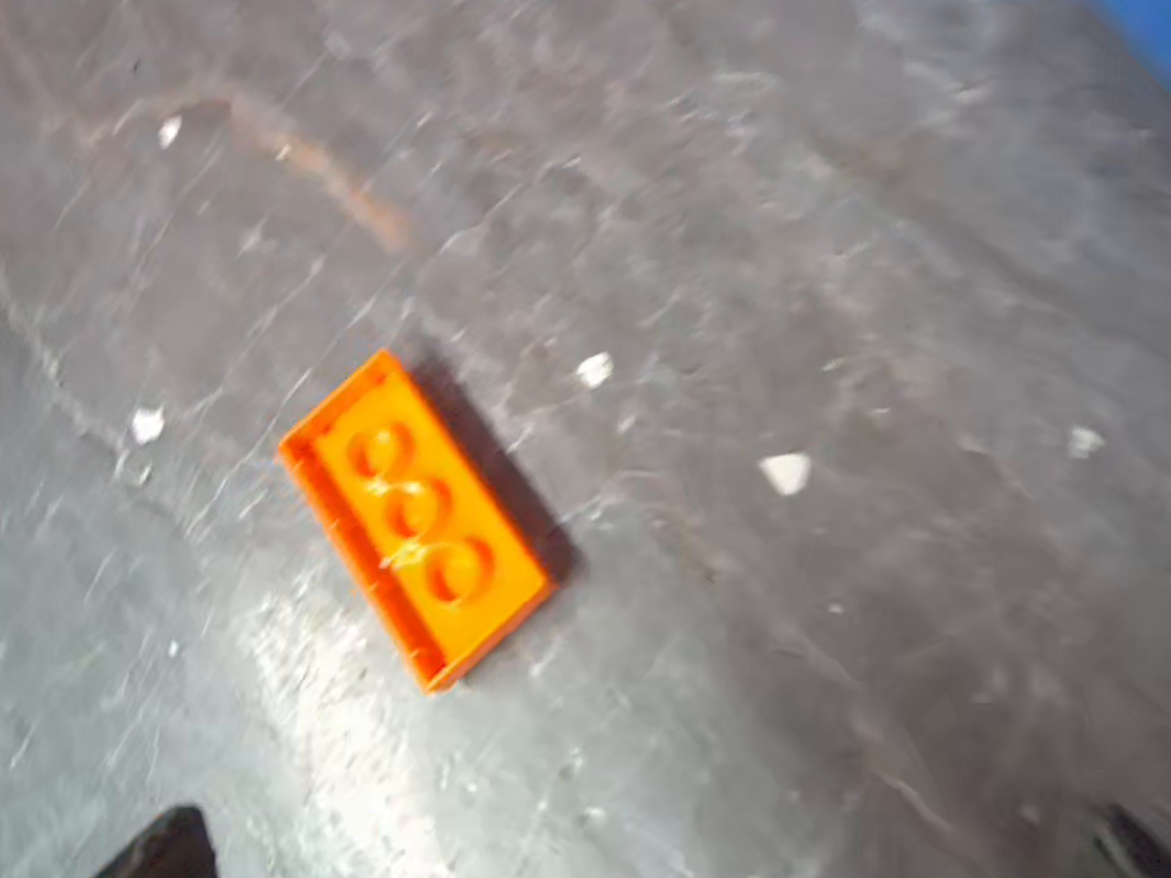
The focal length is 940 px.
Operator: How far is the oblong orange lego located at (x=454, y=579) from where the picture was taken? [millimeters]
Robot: 201
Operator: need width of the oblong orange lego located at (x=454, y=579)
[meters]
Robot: 0.033
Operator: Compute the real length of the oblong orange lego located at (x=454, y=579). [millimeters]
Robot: 66
